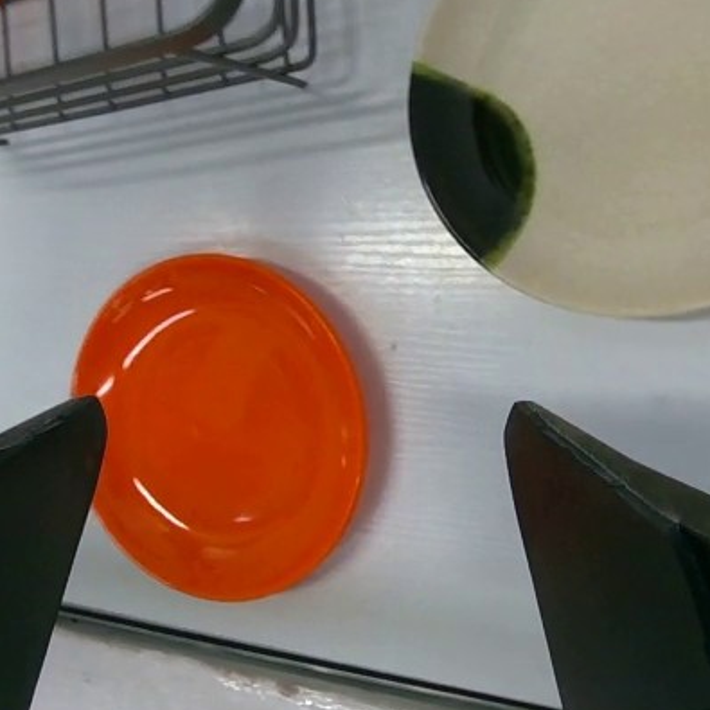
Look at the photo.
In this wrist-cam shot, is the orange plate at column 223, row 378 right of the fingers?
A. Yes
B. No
B. No
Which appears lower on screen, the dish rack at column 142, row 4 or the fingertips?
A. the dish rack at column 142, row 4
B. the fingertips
B. the fingertips
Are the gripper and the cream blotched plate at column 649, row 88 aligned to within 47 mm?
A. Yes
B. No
B. No
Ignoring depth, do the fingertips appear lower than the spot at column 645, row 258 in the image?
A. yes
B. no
A. yes
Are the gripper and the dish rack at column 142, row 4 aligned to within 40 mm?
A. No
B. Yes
A. No
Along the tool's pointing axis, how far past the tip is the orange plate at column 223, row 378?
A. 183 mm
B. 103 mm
B. 103 mm
